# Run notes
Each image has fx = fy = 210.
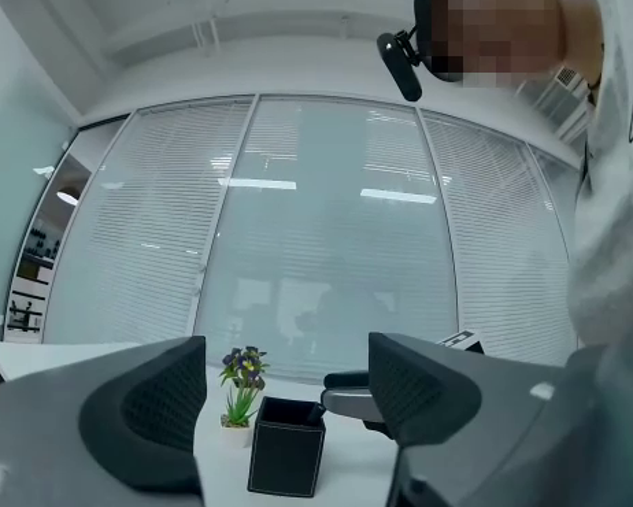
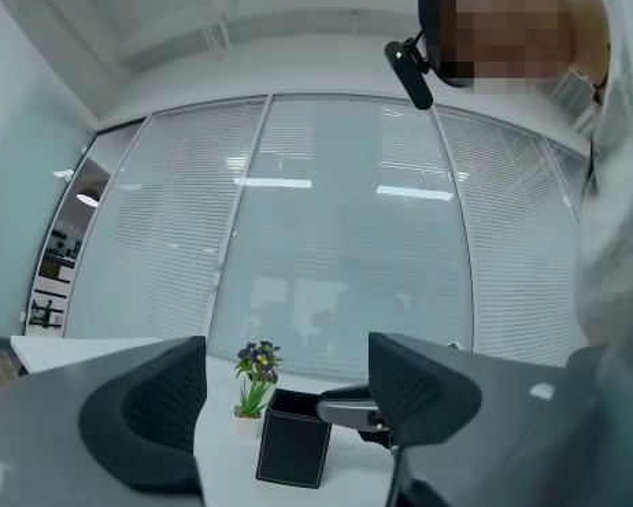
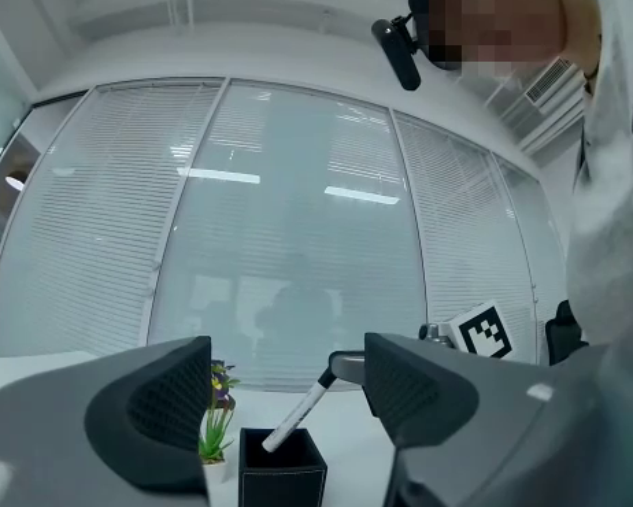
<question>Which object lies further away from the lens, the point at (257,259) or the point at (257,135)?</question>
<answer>The point at (257,135).</answer>
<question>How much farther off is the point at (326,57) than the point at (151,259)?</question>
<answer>655 mm.</answer>
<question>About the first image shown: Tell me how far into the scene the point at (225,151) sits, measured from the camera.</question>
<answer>993 mm.</answer>
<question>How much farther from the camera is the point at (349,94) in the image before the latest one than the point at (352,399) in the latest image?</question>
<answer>499 mm.</answer>
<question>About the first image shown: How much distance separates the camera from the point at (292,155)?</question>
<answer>995 mm.</answer>
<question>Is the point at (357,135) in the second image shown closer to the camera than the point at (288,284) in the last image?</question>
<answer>No.</answer>
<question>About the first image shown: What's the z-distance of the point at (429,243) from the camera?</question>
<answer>895 mm.</answer>
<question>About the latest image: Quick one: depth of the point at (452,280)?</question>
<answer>951 mm.</answer>
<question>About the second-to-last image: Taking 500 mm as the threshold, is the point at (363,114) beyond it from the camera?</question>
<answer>Yes.</answer>
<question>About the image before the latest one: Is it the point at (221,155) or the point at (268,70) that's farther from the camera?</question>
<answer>The point at (268,70).</answer>
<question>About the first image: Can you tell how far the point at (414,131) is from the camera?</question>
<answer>1108 mm.</answer>
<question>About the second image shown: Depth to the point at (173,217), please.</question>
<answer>925 mm.</answer>
